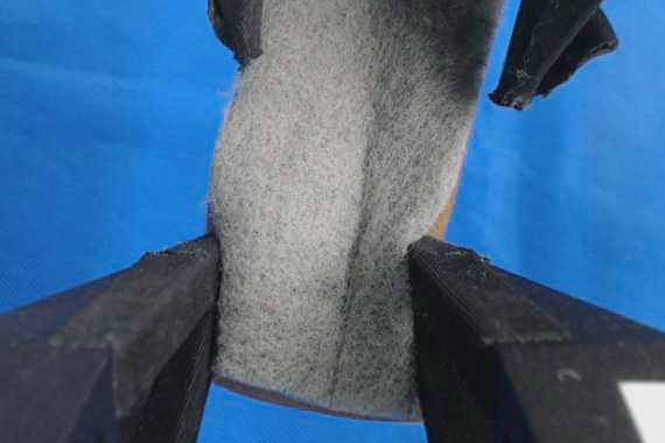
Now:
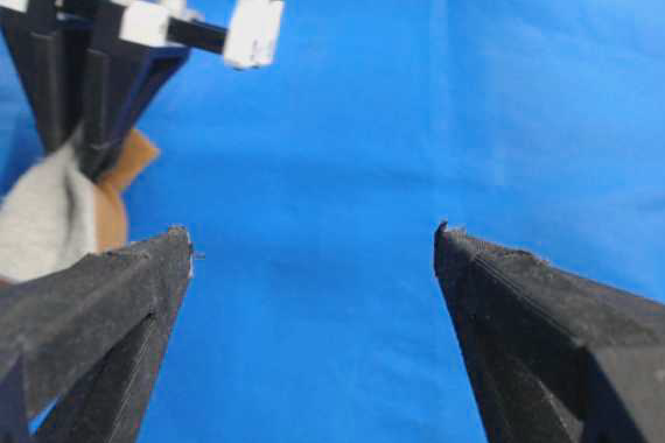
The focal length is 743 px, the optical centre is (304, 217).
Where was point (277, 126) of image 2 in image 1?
hidden
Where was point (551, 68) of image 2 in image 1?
[656, 24]
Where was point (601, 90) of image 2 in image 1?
out of view
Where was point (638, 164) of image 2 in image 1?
out of view
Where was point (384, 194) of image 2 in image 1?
hidden
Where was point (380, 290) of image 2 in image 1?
hidden
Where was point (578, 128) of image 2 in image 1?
out of view
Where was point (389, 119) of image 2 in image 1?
hidden
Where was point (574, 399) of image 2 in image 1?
on the gripper
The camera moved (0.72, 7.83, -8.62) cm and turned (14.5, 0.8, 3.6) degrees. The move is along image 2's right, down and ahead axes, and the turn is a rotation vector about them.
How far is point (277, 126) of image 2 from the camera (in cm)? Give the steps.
Same point in image 1: hidden, so can't triangulate
Estimated depth ≈ 39.7 cm
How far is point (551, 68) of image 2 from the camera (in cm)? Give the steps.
Same point in image 1: (656, 24)
Lens distortion: small
Without the rotation = (656, 24) rotated by (-14.5, -0.8, -3.6) degrees = (625, 196)
Shift in y = 196 − 68 = 128 px
Pixels from centre = 196 − 217 = -21 px
Depth = (focal length × move down − pixels from centre × move ahead) / shift = (743 × 7.83 − (-21) × (-8.62)) / 128 = (5817.69 − 181.02) / 128 = 5636.67 / 128 = 44.0 cm
